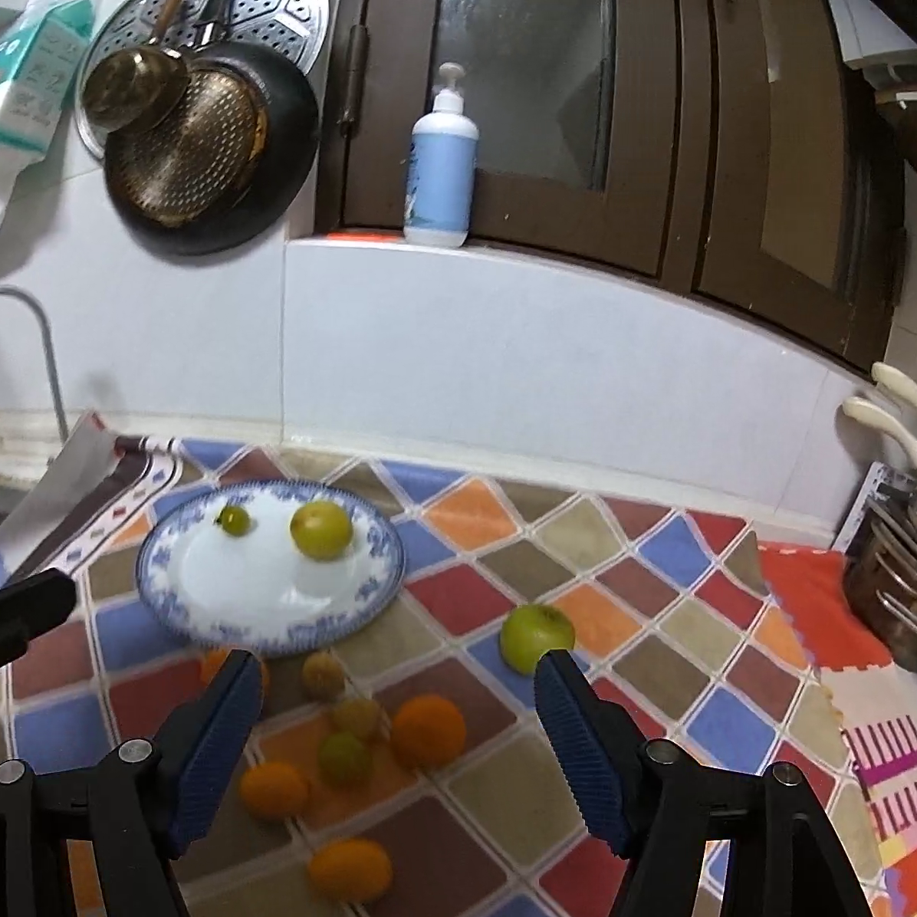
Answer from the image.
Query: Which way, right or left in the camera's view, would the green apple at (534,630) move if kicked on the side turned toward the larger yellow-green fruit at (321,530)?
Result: Right.
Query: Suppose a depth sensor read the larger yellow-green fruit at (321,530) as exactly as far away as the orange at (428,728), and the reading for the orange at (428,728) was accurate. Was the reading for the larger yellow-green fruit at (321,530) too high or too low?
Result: Too low.
